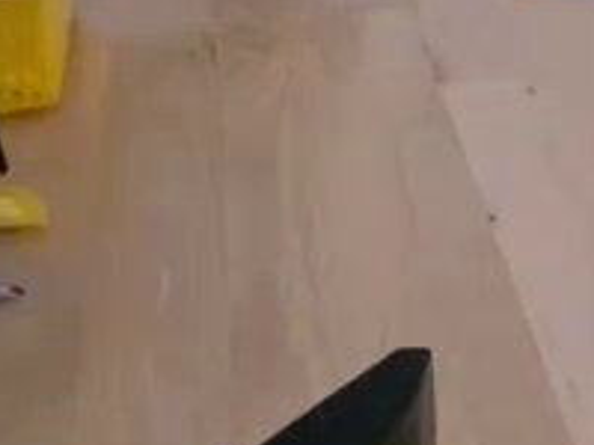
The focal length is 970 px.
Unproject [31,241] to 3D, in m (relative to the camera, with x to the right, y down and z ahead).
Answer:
(-0.092, 0.007, 0.374)

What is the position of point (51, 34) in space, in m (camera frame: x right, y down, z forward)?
(-0.098, -0.079, 0.431)

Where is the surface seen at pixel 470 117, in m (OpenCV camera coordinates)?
(0.072, -0.044, 0.391)

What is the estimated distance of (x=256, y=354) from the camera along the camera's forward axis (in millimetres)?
311

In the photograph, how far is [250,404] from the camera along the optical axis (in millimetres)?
297

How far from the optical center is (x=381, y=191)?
1.195 ft

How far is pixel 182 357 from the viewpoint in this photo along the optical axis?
0.315m

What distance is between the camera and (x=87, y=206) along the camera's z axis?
1.260 feet

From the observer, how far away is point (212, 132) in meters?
0.410

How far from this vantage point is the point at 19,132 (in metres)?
0.431

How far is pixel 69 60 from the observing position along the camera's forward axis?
47.1cm

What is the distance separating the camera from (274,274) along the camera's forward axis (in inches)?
13.31
